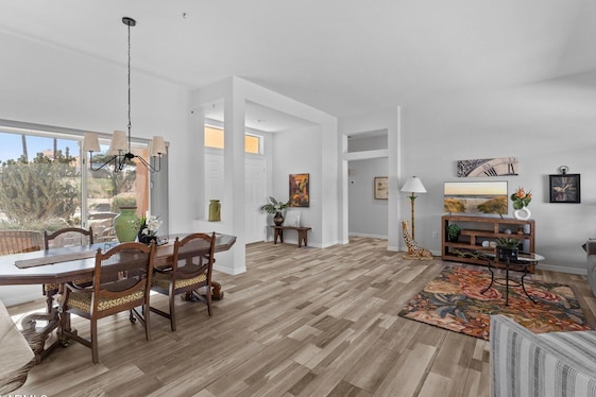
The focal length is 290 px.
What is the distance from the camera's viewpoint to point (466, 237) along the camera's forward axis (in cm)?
519

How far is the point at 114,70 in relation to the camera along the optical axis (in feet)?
13.9

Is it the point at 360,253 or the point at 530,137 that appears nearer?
the point at 530,137

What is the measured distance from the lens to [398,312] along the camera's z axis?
9.86ft

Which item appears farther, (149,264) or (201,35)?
(201,35)

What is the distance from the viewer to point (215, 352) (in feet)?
7.75

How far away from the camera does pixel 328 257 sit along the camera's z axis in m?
5.59

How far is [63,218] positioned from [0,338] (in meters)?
2.14

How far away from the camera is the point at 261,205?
7425 millimetres

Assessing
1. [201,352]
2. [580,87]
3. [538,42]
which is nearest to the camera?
[201,352]

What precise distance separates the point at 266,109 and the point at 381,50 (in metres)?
2.55

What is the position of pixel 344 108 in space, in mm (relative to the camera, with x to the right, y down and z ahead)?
(1040, -1975, 6209)

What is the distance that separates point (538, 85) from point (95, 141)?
635cm

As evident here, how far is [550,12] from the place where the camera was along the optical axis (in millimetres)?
2751

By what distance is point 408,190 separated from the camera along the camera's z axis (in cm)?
540

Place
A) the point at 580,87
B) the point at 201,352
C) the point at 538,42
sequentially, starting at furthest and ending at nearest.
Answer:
the point at 580,87
the point at 538,42
the point at 201,352

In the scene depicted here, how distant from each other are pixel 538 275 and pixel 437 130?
9.85 feet

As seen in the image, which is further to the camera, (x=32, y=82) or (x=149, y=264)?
(x=32, y=82)

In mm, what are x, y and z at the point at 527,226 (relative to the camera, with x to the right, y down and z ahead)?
(3828, 465, 4587)

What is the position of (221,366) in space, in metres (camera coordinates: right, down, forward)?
(-0.56, 1.24, 2.17)

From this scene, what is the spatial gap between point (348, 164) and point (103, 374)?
7424mm

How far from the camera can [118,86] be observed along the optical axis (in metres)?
4.28

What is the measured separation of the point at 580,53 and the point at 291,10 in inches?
153
